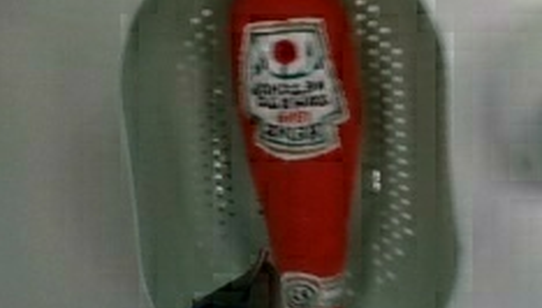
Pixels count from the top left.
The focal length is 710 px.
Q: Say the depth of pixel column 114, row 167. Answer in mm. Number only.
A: 417
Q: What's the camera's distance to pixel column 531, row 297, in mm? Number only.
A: 408
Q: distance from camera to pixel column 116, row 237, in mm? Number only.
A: 416
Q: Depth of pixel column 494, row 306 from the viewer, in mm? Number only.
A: 408
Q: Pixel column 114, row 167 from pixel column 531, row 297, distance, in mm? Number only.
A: 252
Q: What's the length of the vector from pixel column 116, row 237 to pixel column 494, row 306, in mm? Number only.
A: 222
